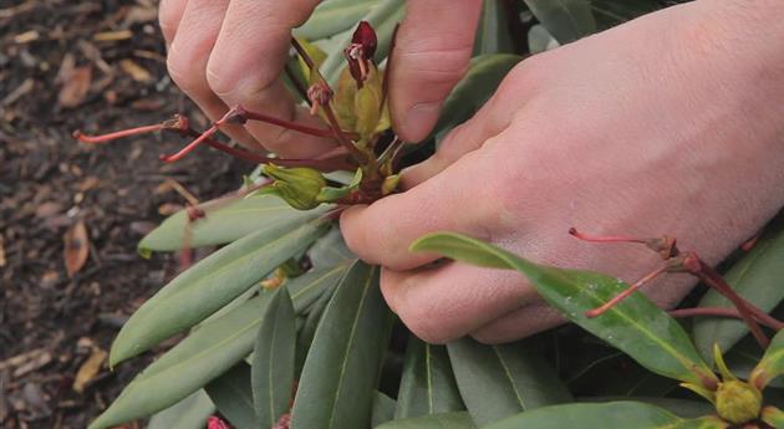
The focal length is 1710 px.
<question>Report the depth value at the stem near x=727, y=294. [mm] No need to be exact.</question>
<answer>The stem near x=727, y=294 sits about 419 millimetres away.</answer>
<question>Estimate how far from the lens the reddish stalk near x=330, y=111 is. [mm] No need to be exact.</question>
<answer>It's 464 millimetres away.</answer>
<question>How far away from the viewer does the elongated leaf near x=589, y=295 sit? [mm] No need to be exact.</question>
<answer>The camera is 414 millimetres from the elongated leaf near x=589, y=295.</answer>
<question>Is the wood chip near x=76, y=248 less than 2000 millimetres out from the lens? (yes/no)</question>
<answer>Yes.</answer>
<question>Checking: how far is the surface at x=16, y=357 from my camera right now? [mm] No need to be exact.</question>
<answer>Estimated at 797 millimetres.</answer>
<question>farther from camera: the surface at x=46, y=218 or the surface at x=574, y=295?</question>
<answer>Looks like the surface at x=46, y=218.</answer>
